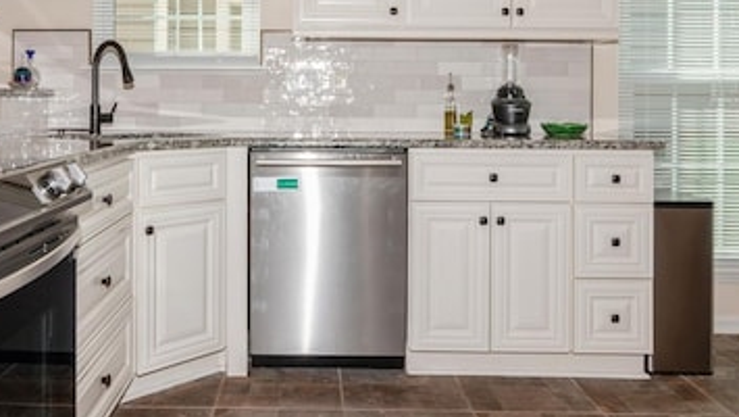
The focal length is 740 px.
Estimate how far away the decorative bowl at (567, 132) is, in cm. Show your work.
Endpoints: (541, 128), (587, 129)
Actual span ≈ 20.0 cm
Span in pixels = √((587 - 541)² + (129 - 128)²) = 46 px
Distance = focal length · actual span / span in pixels = 740 · 20.0 / 46 = 321.7 cm
